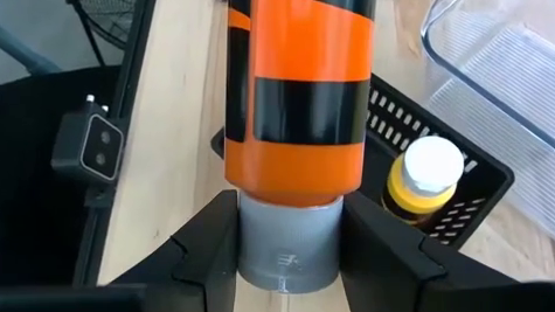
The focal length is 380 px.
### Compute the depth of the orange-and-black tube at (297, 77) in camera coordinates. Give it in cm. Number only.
7.8

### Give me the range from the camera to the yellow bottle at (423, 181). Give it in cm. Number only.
18.3

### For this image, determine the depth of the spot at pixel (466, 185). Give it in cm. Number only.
24.8

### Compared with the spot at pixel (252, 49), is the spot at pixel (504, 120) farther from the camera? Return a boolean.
true

